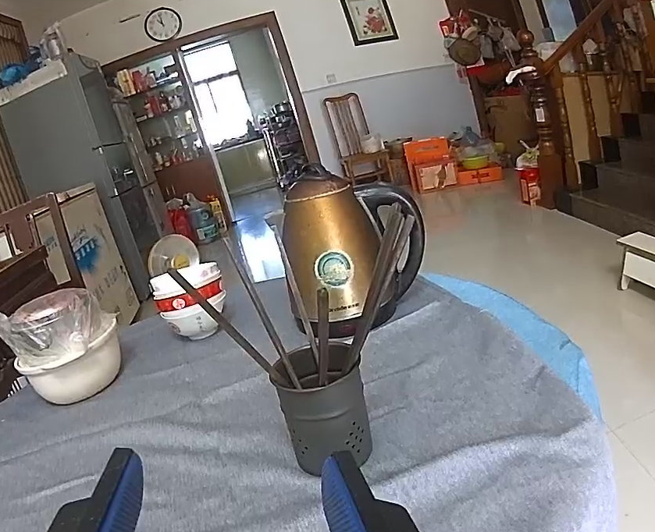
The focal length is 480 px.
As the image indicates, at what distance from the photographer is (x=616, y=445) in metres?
1.046

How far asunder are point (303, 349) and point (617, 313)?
67.13 inches

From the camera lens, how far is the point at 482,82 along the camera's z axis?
4779mm

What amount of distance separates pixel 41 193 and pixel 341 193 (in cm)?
282.2

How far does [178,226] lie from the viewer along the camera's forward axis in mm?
4249

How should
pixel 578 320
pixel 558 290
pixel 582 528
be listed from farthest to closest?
pixel 558 290 → pixel 578 320 → pixel 582 528

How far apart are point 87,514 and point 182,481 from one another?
0.395 m

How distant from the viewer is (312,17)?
4369 millimetres

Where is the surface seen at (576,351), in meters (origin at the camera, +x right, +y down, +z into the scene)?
(0.281, 0.083, 0.478)

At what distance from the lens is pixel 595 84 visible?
2.799 meters

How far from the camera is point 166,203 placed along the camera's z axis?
4.311 meters

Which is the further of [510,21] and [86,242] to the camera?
[510,21]

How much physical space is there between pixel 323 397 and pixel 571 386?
25.7 cm

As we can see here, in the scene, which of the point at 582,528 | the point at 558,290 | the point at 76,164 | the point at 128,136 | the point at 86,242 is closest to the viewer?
the point at 582,528

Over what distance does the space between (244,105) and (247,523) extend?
4.857 meters

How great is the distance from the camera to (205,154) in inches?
182.51

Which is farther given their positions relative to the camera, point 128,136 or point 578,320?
point 128,136

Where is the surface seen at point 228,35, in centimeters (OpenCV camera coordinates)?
(-87.1, -233.5, 434.9)

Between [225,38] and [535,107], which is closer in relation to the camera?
[535,107]

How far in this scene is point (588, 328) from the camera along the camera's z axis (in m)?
1.619

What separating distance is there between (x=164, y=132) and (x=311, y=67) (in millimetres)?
1598

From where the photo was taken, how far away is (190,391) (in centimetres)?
59.6

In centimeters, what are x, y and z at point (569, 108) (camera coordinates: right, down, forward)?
(165.1, -107.6, 280.8)
